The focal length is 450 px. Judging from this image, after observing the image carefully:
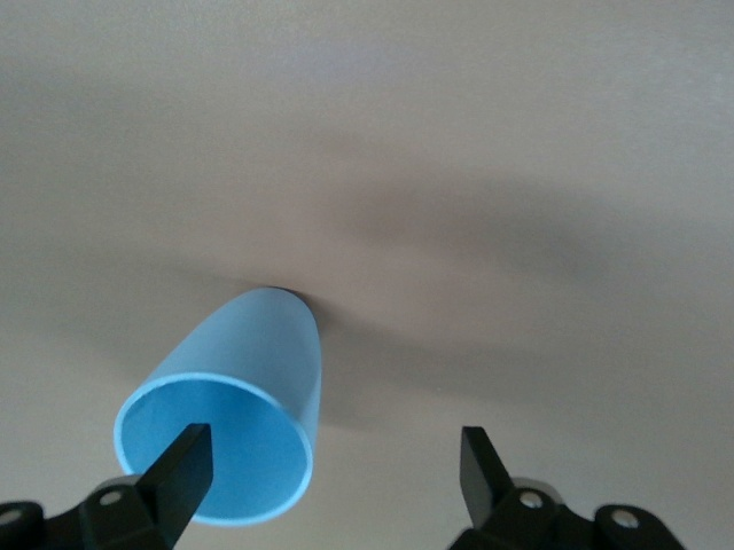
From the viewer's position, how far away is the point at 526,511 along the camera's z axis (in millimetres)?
101

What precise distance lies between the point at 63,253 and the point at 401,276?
194 millimetres

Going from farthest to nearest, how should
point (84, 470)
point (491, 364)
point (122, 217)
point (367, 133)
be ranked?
point (84, 470)
point (491, 364)
point (122, 217)
point (367, 133)

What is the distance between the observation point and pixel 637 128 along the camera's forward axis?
8.52 inches

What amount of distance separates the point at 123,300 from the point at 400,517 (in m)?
0.242

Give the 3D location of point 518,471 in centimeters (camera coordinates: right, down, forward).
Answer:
(10.2, 13.4, 30.2)

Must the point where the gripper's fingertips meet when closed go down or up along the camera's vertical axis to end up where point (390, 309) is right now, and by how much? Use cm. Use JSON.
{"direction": "up", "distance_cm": 4.0}

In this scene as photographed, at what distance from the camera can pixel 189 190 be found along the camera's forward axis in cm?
23.5

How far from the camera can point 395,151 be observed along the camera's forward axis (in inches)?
8.84

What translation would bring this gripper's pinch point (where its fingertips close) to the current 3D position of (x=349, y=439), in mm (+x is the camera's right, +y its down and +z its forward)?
(-3, 49, 133)

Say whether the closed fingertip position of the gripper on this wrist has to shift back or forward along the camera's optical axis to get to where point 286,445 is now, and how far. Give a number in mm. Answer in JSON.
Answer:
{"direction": "forward", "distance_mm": 50}

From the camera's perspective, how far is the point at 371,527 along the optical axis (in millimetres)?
328

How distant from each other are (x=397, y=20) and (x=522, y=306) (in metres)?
0.163

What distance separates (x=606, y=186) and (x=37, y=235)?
311mm

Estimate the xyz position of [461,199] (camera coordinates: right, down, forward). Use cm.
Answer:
(4.8, -4.0, 23.3)

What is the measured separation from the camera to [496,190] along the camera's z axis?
23.0 cm

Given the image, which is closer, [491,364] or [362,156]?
[362,156]

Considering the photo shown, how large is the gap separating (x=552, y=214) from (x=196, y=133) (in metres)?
0.189

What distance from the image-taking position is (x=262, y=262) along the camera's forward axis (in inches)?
9.84

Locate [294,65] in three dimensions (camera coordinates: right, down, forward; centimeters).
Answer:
(-3.6, -10.1, 21.1)

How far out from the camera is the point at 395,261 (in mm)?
247

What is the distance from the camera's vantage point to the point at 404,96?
0.214 metres

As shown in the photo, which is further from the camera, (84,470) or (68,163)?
(84,470)

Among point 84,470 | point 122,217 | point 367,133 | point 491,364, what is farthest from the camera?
point 84,470

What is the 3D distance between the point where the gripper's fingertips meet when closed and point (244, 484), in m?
0.068

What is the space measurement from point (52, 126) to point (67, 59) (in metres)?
0.035
